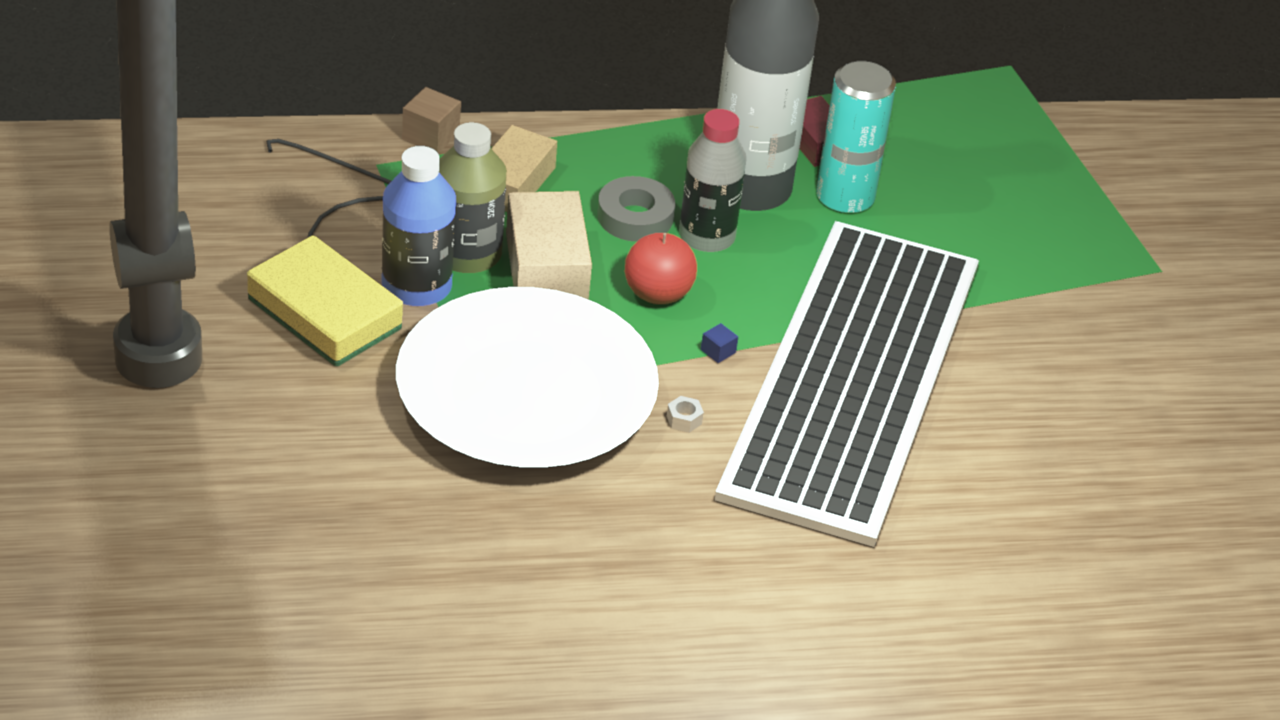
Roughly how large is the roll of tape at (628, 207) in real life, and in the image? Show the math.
True size ≈ 6.6 cm
Edges: (598, 204), (673, 213)
Size in the image = sqrt((673 - 598)^2 + (213 - 204)^2) = 76 px
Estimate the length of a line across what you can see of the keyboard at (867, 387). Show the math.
True size ≈ 13.1 cm
Edges: (776, 354), (924, 408)
Size in the image = sqrt((924 - 776)^2 + (408 - 354)^2) = 158 px
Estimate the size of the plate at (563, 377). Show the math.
True size ≈ 21.0 cm
Edges: (397, 377), (657, 377)
Size in the image = 657 - 397 = 260 px
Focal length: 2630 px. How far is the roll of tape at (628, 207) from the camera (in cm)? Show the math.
Depth = focal length * true size / size in the image = 2630 * 6.6 / 76 = 228.4 cm
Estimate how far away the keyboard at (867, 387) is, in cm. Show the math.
Depth = focal length * true size / size in the image = 2630 * 13.1 / 158 = 218.1 cm
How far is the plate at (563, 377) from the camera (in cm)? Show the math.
Depth = focal length * true size / size in the image = 2630 * 21.0 / 260 = 212.4 cm
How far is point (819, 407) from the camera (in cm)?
213.0
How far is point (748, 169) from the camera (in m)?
2.303
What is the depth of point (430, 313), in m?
2.165
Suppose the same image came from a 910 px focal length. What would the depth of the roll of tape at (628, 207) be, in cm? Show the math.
Depth = focal length * true size / size in the image = 910 * 6.6 / 76 = 79.0 cm
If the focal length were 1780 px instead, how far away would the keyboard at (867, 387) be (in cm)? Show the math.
Depth = focal length * true size / size in the image = 1780 * 13.1 / 158 = 147.6 cm
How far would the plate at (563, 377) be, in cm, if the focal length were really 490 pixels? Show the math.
Depth = focal length * true size / size in the image = 490 * 21.0 / 260 = 39.6 cm
